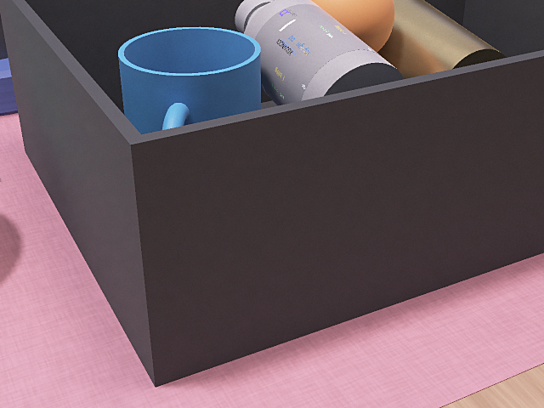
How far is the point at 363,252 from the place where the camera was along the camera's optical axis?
37.3 cm

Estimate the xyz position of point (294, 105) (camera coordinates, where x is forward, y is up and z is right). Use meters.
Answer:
(0.319, 0.040, 0.009)

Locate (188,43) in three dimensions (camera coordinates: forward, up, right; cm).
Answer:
(45.6, 9.3, -4.8)

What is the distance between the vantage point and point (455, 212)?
390 millimetres

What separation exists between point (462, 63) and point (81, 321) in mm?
280

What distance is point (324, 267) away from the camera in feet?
1.197

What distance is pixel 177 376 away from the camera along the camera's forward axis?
35.3cm

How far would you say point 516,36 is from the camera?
24.41 inches

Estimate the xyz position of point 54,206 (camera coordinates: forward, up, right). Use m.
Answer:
(0.484, -0.002, -0.133)

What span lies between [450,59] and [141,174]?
269 mm

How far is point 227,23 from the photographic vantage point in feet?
1.865

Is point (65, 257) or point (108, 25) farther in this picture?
point (108, 25)

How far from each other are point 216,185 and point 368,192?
0.255 ft

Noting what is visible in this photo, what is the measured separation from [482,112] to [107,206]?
0.581 ft

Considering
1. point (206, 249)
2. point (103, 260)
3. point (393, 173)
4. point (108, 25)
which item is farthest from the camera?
point (108, 25)

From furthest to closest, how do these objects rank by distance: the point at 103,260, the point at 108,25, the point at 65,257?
the point at 108,25 → the point at 65,257 → the point at 103,260

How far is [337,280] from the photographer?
37.3cm

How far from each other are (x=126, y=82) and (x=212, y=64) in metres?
0.069

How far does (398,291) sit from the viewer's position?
1.305 feet

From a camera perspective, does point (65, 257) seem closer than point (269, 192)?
No

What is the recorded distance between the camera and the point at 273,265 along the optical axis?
13.76 inches

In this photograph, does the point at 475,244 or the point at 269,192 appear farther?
the point at 475,244

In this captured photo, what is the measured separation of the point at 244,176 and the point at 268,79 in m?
0.140
